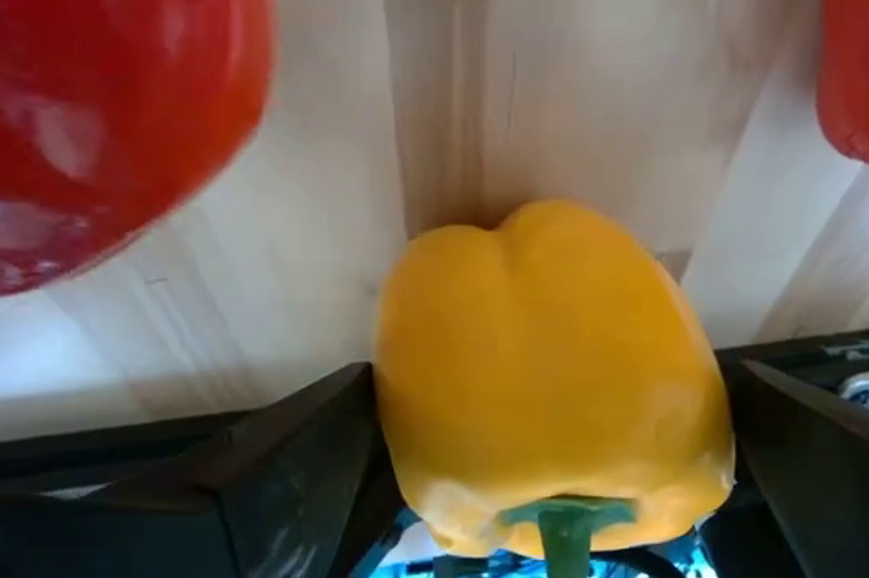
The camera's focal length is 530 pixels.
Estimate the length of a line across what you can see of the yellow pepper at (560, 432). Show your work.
Actual size ≈ 6.4 cm
Edges: (504, 220), (592, 550)
Size in the image = √((592 − 504)² + (550 − 220)²) = 342 px
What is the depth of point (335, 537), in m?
0.087
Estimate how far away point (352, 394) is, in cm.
9.2
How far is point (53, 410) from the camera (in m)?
0.162
